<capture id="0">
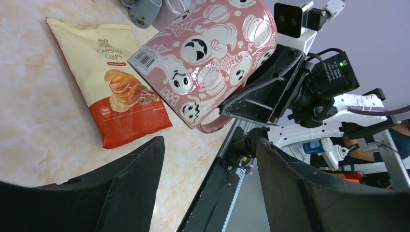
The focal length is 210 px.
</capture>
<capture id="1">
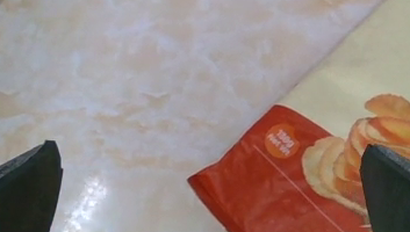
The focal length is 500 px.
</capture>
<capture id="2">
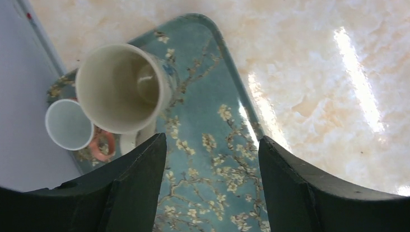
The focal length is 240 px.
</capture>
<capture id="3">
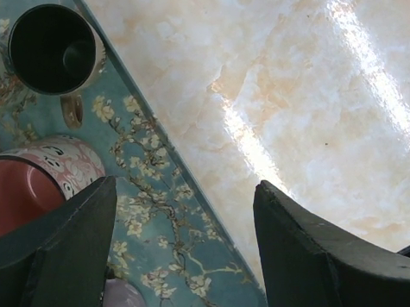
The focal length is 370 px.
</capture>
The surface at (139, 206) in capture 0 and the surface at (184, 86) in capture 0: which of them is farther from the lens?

the surface at (184, 86) in capture 0

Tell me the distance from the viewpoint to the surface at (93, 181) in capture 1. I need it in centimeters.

44.0 cm

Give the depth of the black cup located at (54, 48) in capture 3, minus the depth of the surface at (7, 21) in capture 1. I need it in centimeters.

-19.5 cm

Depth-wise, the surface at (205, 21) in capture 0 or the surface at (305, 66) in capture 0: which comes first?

the surface at (205, 21) in capture 0

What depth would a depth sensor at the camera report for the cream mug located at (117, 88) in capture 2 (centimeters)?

31.8 cm

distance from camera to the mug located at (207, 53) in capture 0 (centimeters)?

15.6 cm

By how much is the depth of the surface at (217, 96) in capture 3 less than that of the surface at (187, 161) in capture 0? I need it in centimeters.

20.6 cm

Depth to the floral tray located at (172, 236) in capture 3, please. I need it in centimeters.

38.7 cm

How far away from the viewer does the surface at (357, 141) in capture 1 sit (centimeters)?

37.7 cm

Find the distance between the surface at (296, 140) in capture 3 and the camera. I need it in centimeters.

37.6 cm

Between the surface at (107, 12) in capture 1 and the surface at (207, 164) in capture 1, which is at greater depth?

the surface at (107, 12) in capture 1

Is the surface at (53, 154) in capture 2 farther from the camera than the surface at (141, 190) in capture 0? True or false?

true

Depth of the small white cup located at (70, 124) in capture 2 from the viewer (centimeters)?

34.1 cm

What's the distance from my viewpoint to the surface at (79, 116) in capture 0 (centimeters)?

41.1 cm

